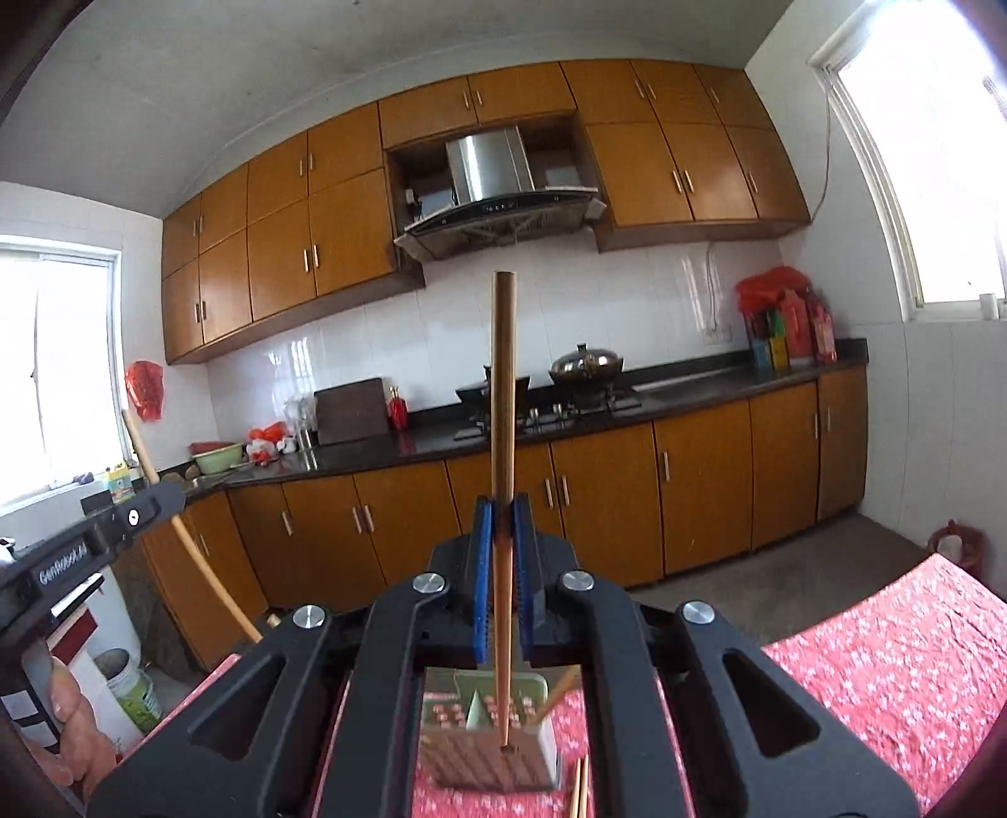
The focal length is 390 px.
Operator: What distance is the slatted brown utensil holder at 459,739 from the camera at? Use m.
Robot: Close to 0.219 m.
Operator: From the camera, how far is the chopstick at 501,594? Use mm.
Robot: 111 mm, roughly.
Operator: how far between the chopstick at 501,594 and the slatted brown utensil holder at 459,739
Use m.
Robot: approx 0.229 m
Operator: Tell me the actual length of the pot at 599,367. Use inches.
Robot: I'd guess 11.2 in.
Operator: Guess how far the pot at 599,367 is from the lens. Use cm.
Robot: 146.5 cm, roughly.
